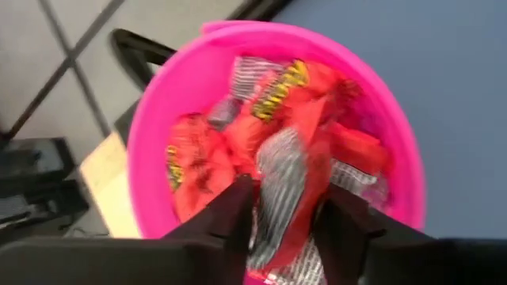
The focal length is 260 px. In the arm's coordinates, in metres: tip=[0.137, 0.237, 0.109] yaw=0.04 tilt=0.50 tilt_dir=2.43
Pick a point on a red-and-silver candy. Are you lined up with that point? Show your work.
Red-and-silver candy: pixel (289, 186)
Going straight down, the gripper lands at: (279, 189)
Gap right in the picture ~ 0.010 m
Gap up in the picture ~ 0.007 m
Picture right, in the arm's axes = (cos(yaw), sin(yaw)) = (cos(0.04), sin(0.04)) = (0.999, 0.040)
Picture up, in the arm's axes = (-sin(yaw), cos(yaw)) = (-0.040, 0.999)
Move = gap right * picture right + gap up * picture up = 0.010 * (0.999, 0.040) + 0.007 * (-0.040, 0.999) = (0.010, 0.007) m
Target = tip + move = (0.137, 0.237) + (0.010, 0.007) = (0.147, 0.244) m
Distance to move = sqrt(0.010**2 + 0.007**2) = 0.012 m
Lined up (within 0.02 m)? 0.012 < 0.02, so yes
